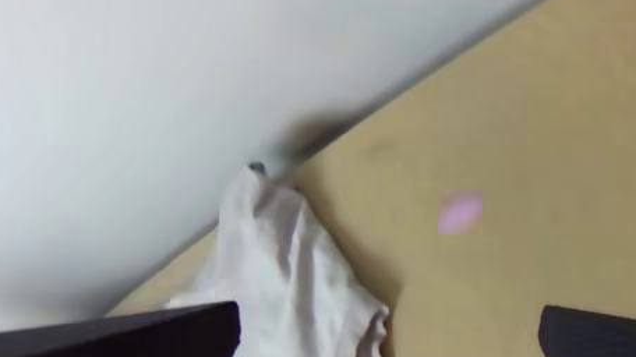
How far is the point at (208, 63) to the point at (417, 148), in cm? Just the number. 19.6
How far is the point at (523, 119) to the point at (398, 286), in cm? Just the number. 16.6
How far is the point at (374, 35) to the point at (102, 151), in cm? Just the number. 28.2
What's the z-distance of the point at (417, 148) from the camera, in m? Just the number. 0.404
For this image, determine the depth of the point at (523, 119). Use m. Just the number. 0.353
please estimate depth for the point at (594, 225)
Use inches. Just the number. 11.3
